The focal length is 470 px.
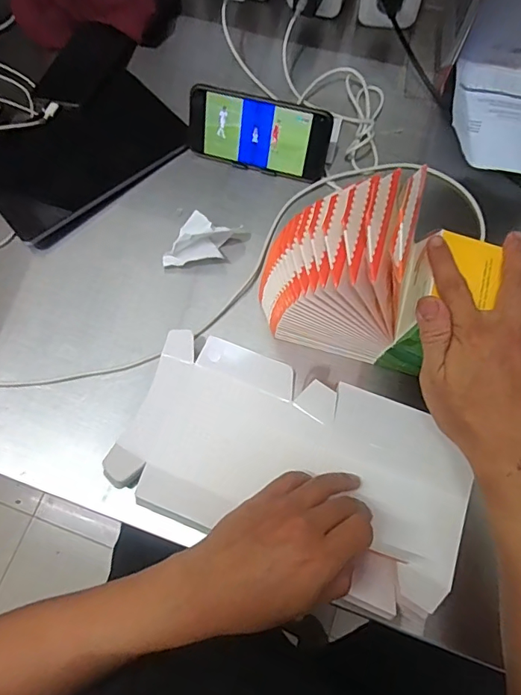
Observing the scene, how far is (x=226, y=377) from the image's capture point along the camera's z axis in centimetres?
48.5

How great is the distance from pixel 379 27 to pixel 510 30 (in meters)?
0.17

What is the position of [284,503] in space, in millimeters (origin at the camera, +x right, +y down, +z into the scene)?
(19, 124, 375)

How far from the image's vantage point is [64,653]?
34.0cm

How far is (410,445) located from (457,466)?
4.4 centimetres

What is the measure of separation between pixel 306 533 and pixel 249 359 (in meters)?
0.19

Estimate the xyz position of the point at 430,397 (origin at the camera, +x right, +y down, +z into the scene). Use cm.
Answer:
(14.2, 4.2, 39.4)

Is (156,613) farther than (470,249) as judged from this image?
No

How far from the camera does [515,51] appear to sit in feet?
1.93

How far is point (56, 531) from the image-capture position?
1.25 metres

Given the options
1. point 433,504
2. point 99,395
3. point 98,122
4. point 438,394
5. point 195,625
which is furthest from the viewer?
point 98,122

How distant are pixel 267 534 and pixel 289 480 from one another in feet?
0.21

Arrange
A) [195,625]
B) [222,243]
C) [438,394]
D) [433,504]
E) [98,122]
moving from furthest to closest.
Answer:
[98,122], [222,243], [433,504], [438,394], [195,625]

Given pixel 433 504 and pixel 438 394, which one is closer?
pixel 438 394

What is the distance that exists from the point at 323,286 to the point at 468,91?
39.5 centimetres

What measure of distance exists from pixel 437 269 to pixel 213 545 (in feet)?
0.95

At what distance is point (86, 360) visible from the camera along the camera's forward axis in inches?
20.20

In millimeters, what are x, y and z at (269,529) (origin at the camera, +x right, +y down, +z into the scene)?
(6, 137, 355)

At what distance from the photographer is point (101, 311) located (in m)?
0.54

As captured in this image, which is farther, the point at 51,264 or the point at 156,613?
the point at 51,264

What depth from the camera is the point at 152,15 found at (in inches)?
26.68

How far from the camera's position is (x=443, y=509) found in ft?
1.42

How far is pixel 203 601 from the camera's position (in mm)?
335
